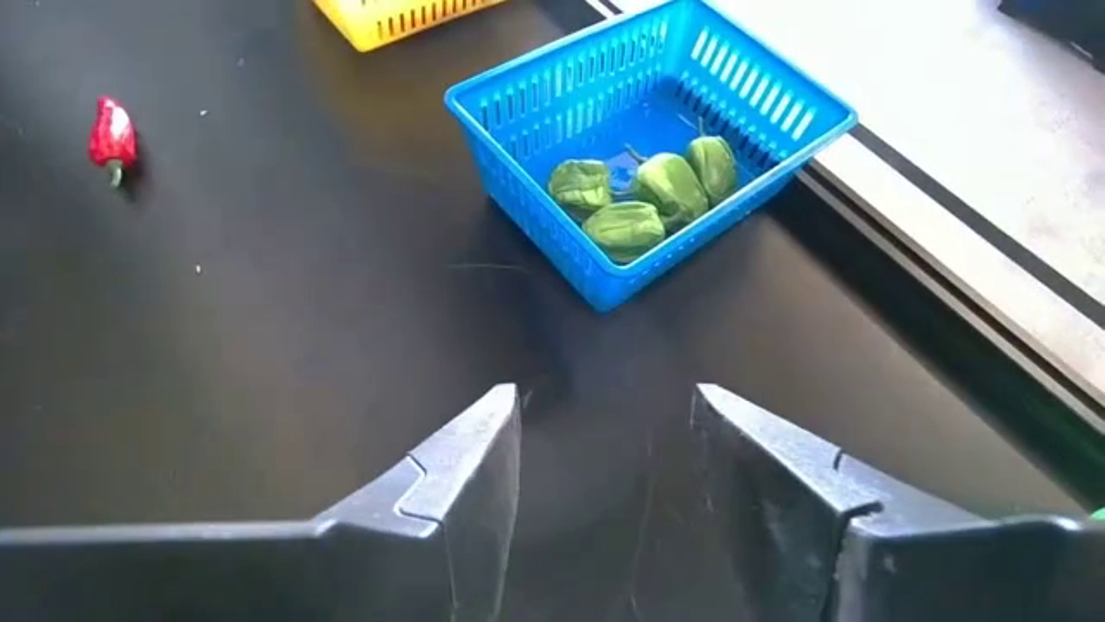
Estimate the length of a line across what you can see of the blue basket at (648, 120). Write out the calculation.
True span ~ 15.1 cm
Opposite edges: (507, 215), (757, 42)
Span in pixels = sqrt((757 - 507)**2 + (215 - 42)**2) = 304 px
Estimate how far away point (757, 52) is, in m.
0.273
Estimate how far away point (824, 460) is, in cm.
7.3
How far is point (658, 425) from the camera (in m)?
0.233
